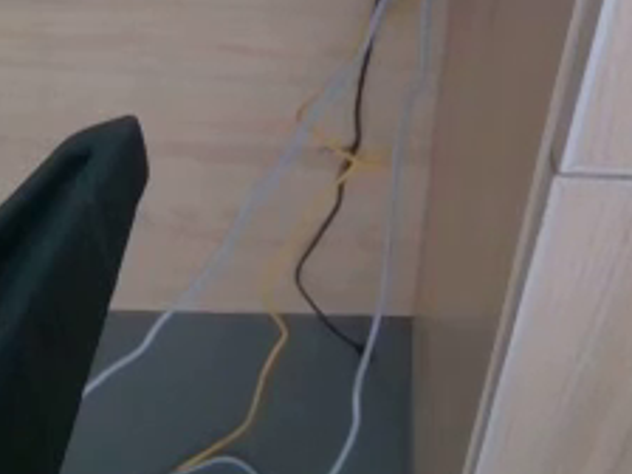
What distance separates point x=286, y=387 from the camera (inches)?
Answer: 48.3 inches
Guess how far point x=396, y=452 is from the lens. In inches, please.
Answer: 46.4 inches
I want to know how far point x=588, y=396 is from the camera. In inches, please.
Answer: 21.1 inches
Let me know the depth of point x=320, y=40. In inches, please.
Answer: 37.2 inches
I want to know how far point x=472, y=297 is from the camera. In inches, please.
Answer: 24.6 inches
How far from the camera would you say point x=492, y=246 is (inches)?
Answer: 21.4 inches
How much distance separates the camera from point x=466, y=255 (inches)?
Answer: 25.7 inches
